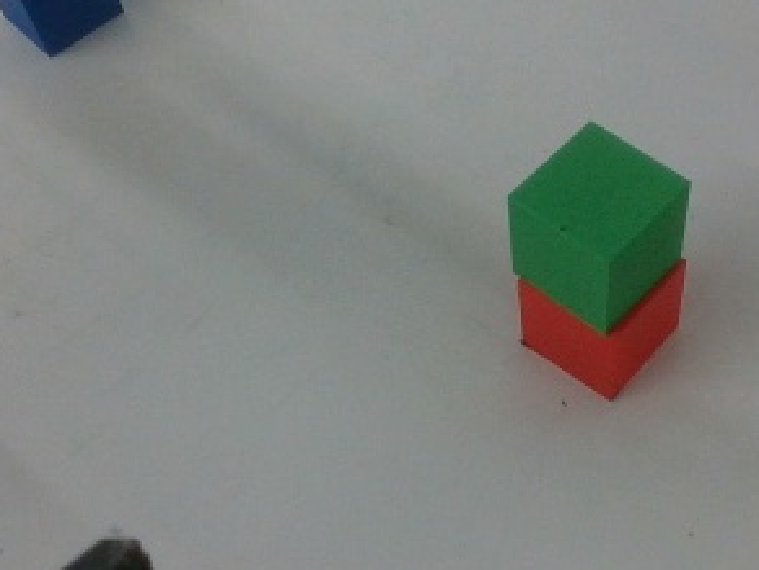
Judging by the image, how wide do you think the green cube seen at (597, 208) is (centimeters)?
around 7 cm
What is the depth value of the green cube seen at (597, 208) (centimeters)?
around 43 cm
